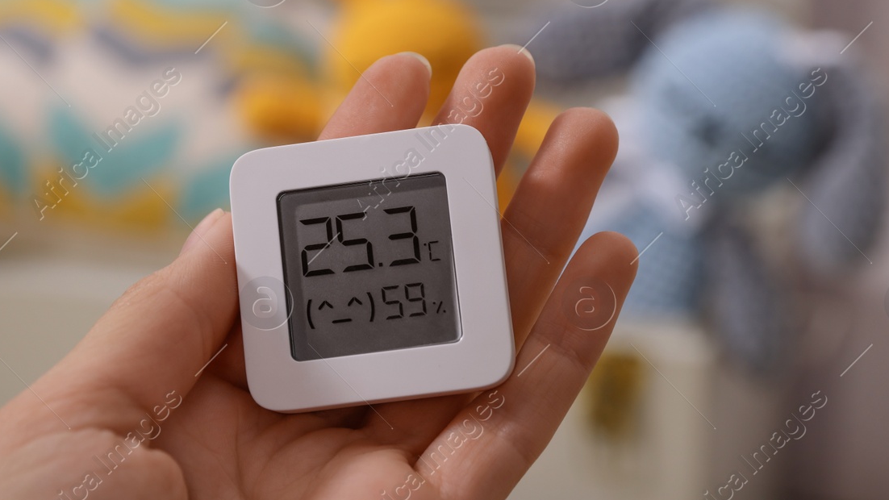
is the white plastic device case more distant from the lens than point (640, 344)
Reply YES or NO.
NO
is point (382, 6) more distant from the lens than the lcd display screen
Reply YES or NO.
YES
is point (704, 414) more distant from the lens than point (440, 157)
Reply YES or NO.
YES
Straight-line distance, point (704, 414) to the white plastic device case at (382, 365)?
Approximately 4.2 inches
